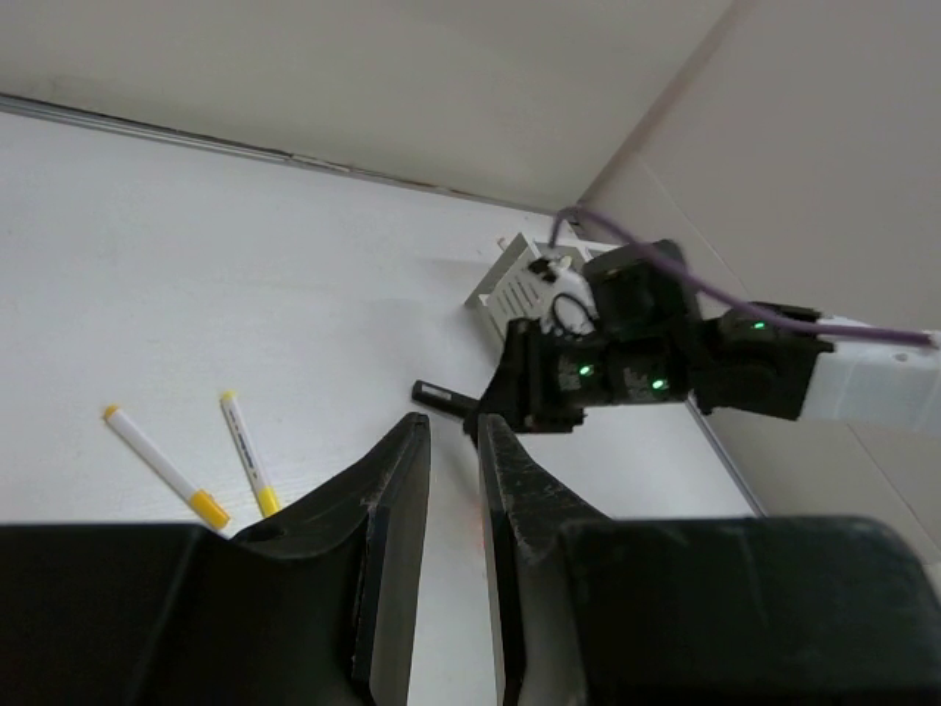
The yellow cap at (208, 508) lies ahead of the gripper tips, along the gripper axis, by 0.098 meters.
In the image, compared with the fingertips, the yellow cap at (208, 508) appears lower.
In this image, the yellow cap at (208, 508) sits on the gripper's left.
